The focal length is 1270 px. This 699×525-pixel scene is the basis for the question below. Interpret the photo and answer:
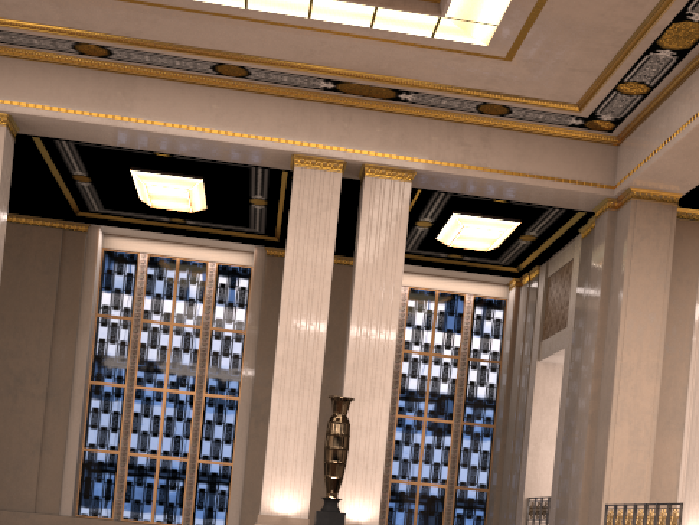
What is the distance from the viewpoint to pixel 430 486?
1016 inches

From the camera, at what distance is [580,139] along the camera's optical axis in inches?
768

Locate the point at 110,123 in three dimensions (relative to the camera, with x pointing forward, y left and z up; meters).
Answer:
(18.96, 3.36, 1.89)

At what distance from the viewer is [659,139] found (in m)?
17.5

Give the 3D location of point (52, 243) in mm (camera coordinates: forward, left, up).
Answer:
(25477, 5701, 308)

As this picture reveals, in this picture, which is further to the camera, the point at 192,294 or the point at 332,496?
the point at 192,294

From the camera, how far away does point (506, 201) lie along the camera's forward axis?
2038 cm

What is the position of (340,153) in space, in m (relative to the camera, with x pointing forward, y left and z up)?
(19.16, 0.11, 1.53)

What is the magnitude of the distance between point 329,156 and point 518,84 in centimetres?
293

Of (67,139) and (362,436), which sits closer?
(362,436)

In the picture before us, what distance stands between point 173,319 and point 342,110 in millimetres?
8264

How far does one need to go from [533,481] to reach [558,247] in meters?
4.33

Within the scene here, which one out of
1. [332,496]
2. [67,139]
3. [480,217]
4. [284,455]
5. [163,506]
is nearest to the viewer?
[332,496]

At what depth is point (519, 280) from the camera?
2607 cm

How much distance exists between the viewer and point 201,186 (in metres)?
22.1

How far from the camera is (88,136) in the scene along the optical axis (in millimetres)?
19590

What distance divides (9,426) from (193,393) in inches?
141

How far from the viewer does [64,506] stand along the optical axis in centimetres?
2459

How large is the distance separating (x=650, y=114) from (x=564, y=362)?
5.19 m

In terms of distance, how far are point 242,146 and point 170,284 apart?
25.0ft

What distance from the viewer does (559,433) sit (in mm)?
21237

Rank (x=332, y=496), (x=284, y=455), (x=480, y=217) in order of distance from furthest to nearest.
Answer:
(x=480, y=217) > (x=284, y=455) > (x=332, y=496)

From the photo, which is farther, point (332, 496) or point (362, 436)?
point (362, 436)
